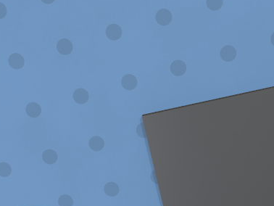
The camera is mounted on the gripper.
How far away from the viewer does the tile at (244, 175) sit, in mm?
approximately 185 mm
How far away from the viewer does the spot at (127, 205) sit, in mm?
approximately 198 mm
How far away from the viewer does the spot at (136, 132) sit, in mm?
approximately 192 mm
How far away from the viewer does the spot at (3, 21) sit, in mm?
approximately 192 mm
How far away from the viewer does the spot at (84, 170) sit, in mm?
approximately 198 mm
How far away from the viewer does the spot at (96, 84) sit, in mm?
approximately 191 mm
